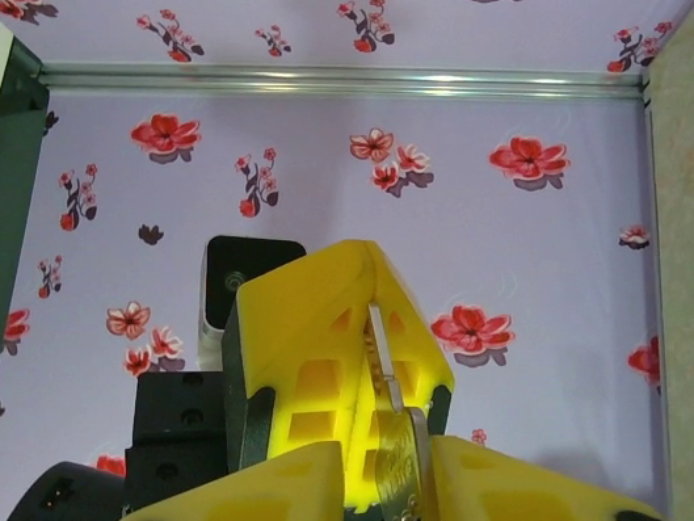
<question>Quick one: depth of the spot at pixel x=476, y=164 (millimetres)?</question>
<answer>approx. 772 millimetres</answer>
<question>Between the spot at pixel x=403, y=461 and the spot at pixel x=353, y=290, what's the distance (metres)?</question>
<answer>approx. 0.036 metres</answer>
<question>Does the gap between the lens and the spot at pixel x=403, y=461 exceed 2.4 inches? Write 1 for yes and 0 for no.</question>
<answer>1</answer>
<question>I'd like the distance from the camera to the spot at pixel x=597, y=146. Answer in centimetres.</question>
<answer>approx. 75.4 centimetres</answer>
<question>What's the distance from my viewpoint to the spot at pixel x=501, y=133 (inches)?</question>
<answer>approx. 30.6 inches</answer>
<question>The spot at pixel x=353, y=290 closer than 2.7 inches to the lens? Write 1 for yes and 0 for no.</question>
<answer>0</answer>
